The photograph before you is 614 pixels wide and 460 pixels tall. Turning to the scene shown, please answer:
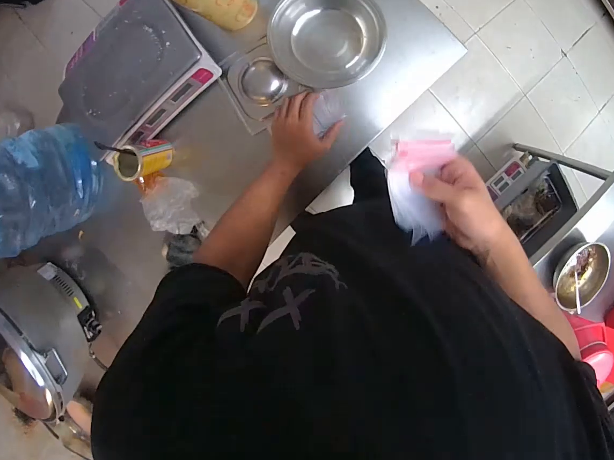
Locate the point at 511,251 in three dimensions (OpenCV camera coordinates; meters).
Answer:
(0.245, 0.025, 0.343)

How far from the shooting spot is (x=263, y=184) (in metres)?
0.567

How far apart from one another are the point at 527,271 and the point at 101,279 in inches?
42.24

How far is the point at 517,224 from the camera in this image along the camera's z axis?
3.780 feet

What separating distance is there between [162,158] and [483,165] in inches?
53.49

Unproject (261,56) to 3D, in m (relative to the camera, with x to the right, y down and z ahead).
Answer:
(-0.104, -0.370, 0.631)

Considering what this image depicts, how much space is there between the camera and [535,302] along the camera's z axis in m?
0.335

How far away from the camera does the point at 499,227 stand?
33.5 cm

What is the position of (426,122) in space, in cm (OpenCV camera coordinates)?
(52.8, -48.6, 135.9)

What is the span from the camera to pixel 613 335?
646 millimetres

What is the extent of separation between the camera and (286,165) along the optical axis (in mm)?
594

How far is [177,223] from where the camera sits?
72.6 centimetres

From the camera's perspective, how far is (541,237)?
1.197 meters

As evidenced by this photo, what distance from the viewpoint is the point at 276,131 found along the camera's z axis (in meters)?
0.590

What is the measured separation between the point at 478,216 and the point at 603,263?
30.95 inches
